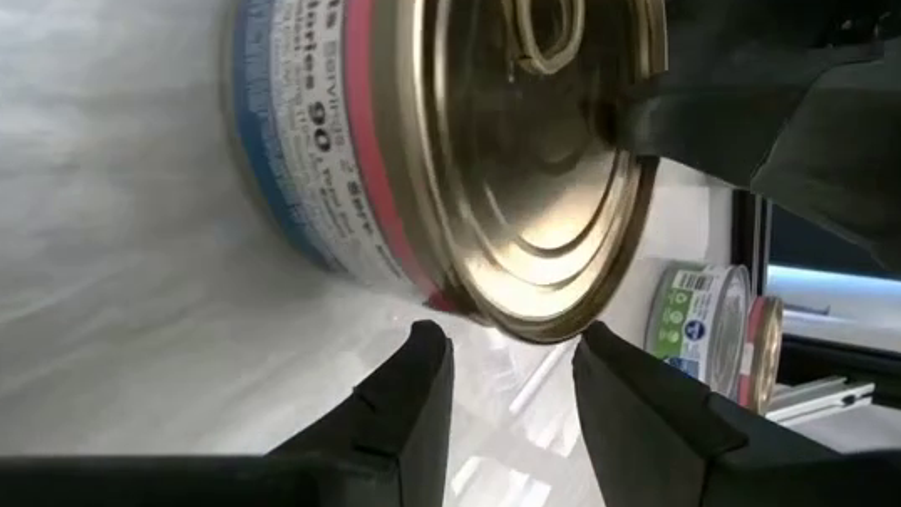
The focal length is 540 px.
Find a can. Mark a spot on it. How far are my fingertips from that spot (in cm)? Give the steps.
Where the fingertips would meet: pixel (510, 350), depth ≈ 11.0 cm
Can: pixel (434, 66), depth ≈ 6.9 cm
Ahead = object depth - fingertip depth = 6.9 - 11.0 = -4.1 cm
Right of the fingertips ≈ -1.3 cm
Down from the fingertips ≈ -4.3 cm
Distance = √(ahead² + right² + down²) = √((-4.1)² + (-1.3)² + (-4.3)²) = 6.1 cm
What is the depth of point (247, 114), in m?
0.09
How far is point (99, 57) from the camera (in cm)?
7.4
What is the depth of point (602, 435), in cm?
8.8
